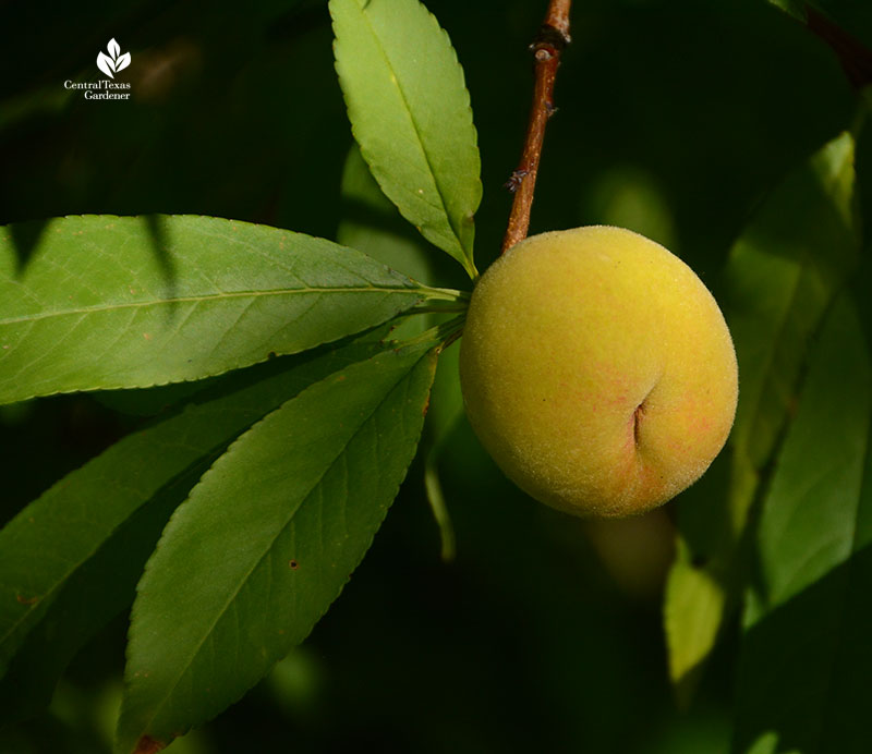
The unripe peach seen at [597, 369] has a width of 0.053 m.
Measured from the camera, the unripe peach seen at [597, 369] is 0.254 m away.
